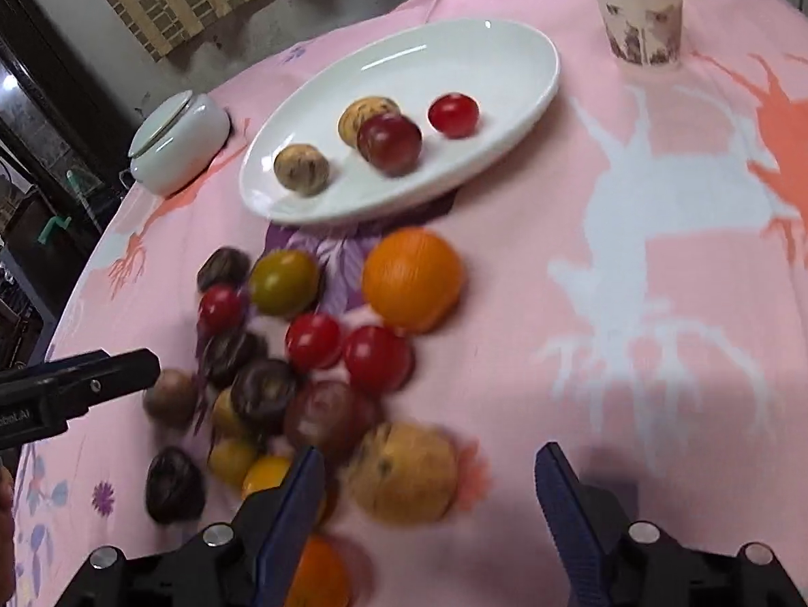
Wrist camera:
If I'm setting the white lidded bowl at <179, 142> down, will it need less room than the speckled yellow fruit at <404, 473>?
no
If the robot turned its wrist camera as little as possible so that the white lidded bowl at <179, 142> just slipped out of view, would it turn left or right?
right
